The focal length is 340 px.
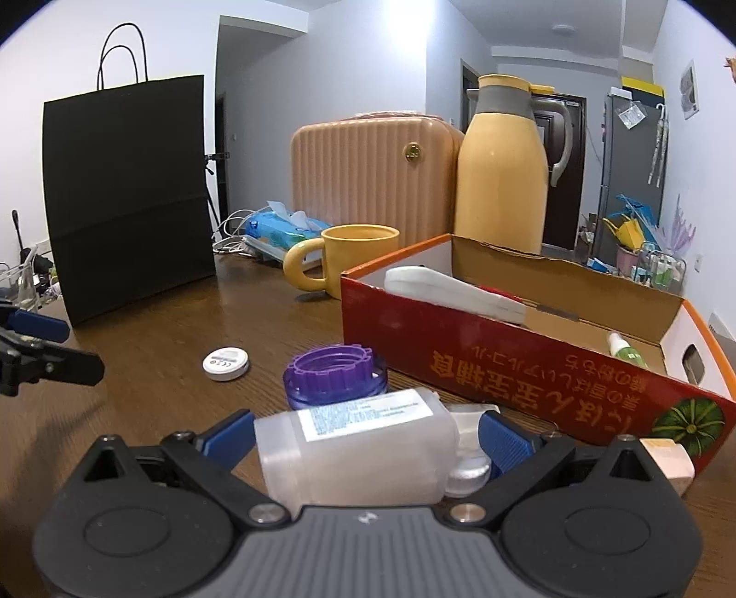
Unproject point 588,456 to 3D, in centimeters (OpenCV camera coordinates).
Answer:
(6.0, 3.4, 7.5)

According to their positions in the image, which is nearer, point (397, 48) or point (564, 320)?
point (564, 320)

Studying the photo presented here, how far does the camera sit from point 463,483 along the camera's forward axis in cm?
16.6

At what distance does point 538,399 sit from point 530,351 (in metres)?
0.04

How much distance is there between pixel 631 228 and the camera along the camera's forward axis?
1805mm

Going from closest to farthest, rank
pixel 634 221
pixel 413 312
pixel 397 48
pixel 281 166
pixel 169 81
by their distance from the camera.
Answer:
pixel 413 312
pixel 169 81
pixel 634 221
pixel 397 48
pixel 281 166

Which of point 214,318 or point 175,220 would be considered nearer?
point 214,318

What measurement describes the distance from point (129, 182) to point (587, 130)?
185.83 inches

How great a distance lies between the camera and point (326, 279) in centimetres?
41.4

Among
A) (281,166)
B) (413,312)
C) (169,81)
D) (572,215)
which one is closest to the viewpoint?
(413,312)

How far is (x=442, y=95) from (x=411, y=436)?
320.8cm

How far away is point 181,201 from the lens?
0.42 meters

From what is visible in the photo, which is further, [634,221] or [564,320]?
[634,221]

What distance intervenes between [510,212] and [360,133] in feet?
0.86

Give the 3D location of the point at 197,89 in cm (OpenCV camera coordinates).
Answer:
(-25.1, -35.4, 35.8)

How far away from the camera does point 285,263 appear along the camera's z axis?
0.39m

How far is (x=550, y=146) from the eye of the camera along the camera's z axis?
138.26 inches

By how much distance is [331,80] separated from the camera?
2.59 metres

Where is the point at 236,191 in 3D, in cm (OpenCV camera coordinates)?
(-171.5, -181.7, 392.8)

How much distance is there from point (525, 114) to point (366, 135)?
243 mm

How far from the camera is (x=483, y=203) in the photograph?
16.87 inches

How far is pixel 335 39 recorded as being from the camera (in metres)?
2.36

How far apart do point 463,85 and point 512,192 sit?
11.742 feet
